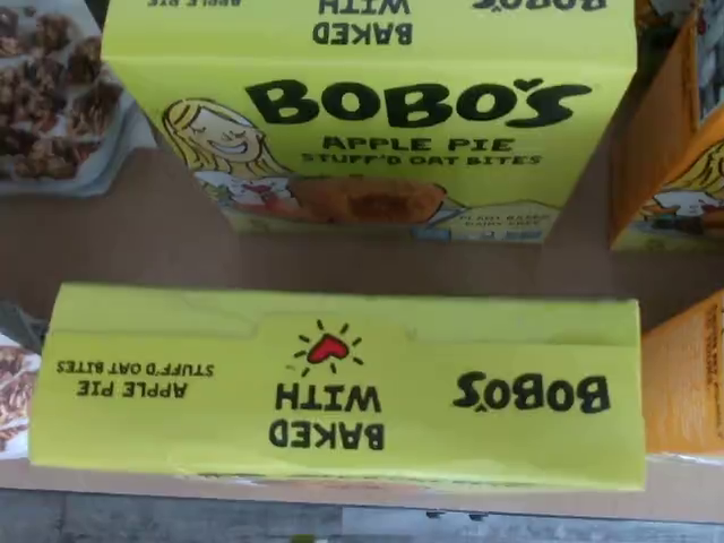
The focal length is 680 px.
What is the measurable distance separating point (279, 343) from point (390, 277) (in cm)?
16.0

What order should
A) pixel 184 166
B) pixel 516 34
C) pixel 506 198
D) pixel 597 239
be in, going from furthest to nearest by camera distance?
pixel 184 166 > pixel 597 239 > pixel 506 198 > pixel 516 34

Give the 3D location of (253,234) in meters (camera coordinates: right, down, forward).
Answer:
(-0.059, -0.025, 0.340)

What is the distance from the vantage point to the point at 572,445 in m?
0.17

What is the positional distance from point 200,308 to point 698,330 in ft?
0.52

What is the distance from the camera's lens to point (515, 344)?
0.560ft

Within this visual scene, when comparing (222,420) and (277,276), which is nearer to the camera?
(222,420)

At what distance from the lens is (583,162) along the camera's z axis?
0.800 ft

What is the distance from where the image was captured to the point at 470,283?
32.7cm

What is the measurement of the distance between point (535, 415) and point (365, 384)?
4.2 cm

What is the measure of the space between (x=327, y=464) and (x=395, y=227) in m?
0.17

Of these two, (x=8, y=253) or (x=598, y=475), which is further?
(x=8, y=253)

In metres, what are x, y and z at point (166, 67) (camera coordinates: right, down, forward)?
(-0.060, -0.064, 0.203)

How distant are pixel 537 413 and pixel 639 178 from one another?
6.20 inches

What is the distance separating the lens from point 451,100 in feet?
0.68

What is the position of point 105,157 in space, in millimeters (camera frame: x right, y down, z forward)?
(-131, -62, 339)

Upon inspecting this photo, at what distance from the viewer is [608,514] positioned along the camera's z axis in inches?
11.89

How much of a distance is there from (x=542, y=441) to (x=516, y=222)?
0.514 feet

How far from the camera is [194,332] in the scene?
177 mm

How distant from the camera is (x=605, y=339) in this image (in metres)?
0.17

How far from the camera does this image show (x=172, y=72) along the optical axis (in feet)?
0.67

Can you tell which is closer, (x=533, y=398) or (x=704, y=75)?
(x=533, y=398)

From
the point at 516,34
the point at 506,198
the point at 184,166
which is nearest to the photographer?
the point at 516,34
